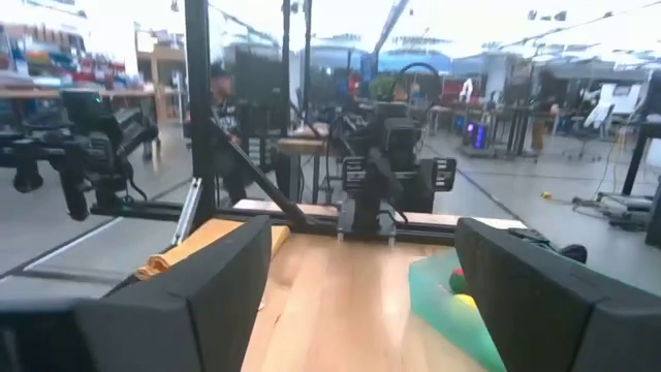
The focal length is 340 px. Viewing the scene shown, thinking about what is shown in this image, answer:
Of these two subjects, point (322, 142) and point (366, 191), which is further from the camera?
point (322, 142)

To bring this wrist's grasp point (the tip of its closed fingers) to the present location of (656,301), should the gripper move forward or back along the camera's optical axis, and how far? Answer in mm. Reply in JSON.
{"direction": "back", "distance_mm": 50}

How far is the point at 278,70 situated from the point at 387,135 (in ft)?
6.93

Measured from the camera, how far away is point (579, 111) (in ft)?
14.85

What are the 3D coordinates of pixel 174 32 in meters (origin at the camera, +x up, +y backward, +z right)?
(1.927, -4.277, -2.004)

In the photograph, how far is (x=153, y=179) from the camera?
3624 mm

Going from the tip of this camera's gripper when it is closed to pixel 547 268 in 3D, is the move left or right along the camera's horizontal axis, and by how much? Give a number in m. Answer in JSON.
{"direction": "right", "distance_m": 0.036}

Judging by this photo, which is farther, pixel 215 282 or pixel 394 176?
pixel 394 176

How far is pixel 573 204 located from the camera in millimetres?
3473

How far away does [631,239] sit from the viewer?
8.980 ft

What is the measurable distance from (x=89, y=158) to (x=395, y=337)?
72.5 centimetres

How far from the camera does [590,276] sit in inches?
2.65

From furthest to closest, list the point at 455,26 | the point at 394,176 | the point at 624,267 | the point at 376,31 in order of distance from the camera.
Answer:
the point at 455,26
the point at 376,31
the point at 624,267
the point at 394,176

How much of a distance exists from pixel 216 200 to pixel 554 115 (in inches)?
205.53

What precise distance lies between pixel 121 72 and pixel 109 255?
279.3 centimetres

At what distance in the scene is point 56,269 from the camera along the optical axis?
2169 mm

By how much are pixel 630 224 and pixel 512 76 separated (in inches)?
96.32

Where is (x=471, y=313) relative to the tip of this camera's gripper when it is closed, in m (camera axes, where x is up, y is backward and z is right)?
(-0.138, -0.287, 0.158)

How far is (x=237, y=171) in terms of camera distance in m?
0.76

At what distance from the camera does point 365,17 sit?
388.0 centimetres

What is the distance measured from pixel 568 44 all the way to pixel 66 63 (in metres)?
6.24

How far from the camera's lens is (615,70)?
4.27 metres

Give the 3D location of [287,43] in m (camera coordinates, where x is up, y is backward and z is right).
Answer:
(1.071, -2.586, -0.325)

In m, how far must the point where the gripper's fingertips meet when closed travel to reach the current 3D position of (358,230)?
0.61

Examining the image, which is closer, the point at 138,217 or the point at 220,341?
the point at 220,341

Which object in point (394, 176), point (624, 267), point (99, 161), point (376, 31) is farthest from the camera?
point (376, 31)

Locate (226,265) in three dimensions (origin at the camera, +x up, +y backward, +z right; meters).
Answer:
(-0.018, -0.074, -0.023)
